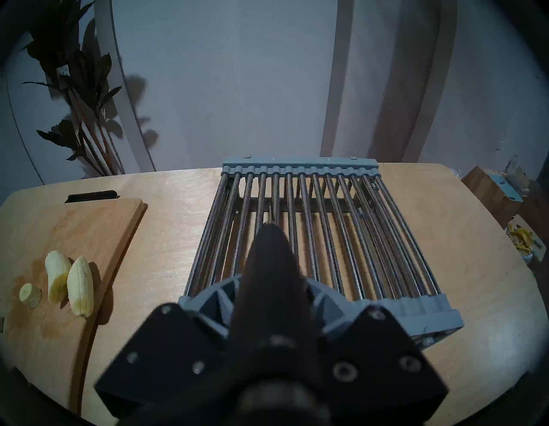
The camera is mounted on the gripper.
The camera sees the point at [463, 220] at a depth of 0.32 metres.
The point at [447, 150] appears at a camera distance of 1.44 metres.
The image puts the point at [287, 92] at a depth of 1.17 metres.
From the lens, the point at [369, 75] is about 1.27 metres away.
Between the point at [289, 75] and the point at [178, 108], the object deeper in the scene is the point at [178, 108].
